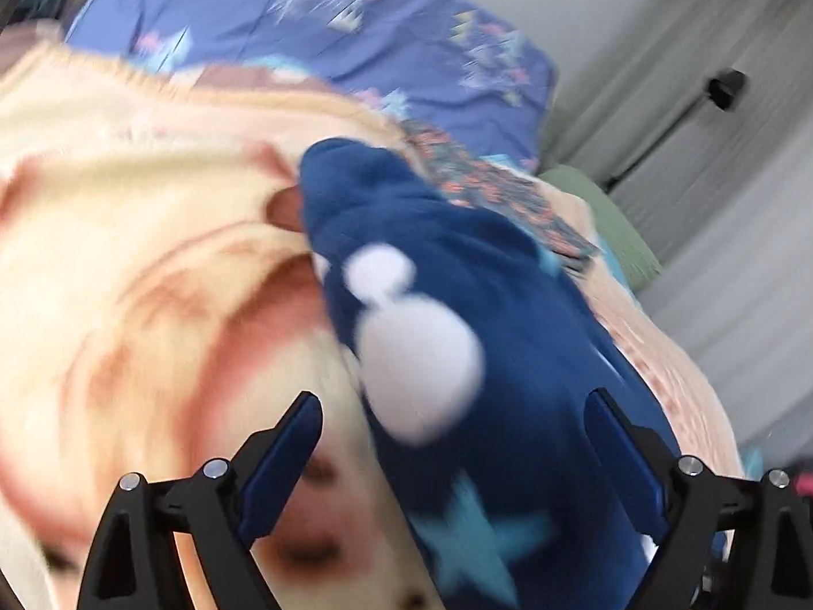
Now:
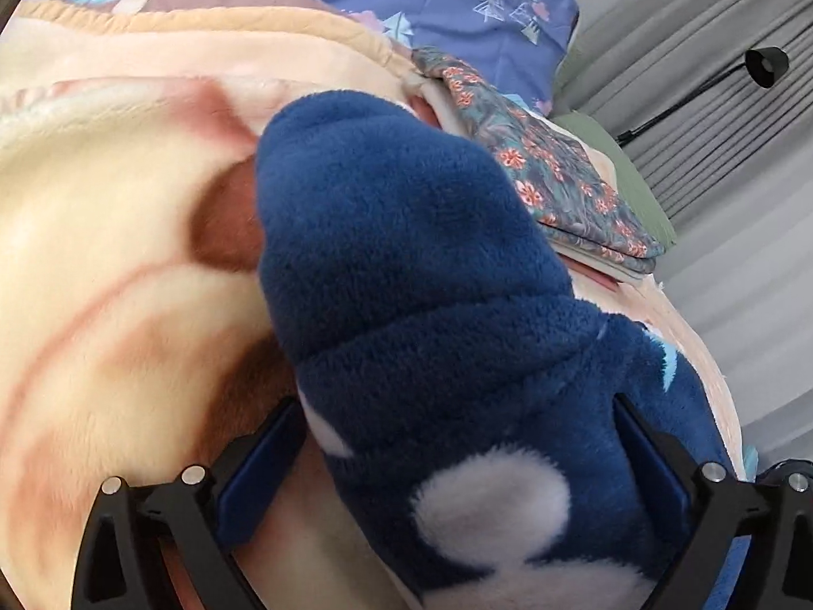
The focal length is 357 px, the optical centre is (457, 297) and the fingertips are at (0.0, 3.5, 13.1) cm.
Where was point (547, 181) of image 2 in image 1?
[478, 201]
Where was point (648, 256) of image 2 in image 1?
[581, 256]
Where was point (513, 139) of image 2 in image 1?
[457, 176]
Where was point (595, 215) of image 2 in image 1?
[524, 224]
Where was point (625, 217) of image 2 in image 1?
[559, 229]
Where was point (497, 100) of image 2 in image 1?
[454, 155]
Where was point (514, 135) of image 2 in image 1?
[459, 174]
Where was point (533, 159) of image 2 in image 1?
[468, 187]
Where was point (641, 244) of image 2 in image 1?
[572, 246]
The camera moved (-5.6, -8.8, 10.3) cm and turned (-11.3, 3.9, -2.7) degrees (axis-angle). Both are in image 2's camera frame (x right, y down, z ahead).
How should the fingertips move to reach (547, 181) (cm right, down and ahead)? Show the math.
Same point in image 1: (478, 201)
Lens distortion: small
With the camera's turn undone = (478, 201) rotated by (11.3, -3.9, 2.7) degrees = (461, 121)
Shift in x = 461 - 547 = -86 px
Pixels from centre = 461 - 457 = 4 px
Depth = (focal length × move right - pixels from centre × move ahead) / shift = (357 × (-5.6) - 4 × 10.3) / (-86) = (-1999.2 - 41.2) / (-86) = -2040.4 / (-86) = 23.7 cm
Right of the camera ≈ 6.4 cm
Down from the camera ≈ -8.2 cm
From the fingertips = (right, down, depth) - fingertips = (6.4, -8.2, 23.7) - (0.0, 3.5, 13.1) = (6.4, -11.7, 10.6) cm
If I closed now, would that point be between the fingertips? no
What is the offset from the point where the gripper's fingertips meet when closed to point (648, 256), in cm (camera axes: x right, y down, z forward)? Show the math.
Same point in image 1: (581, 256)
Lens distortion: too large to triangulate
Estimated depth ≈ 30.2 cm
Right of the camera ≈ 18.1 cm
Down from the camera ≈ -3.9 cm
From the fingertips = (right, down, depth) - fingertips = (18.1, -3.9, 30.2) - (0.0, 3.5, 13.1) = (18.1, -7.4, 17.1) cm
If I closed now, would that point be between the fingertips? no
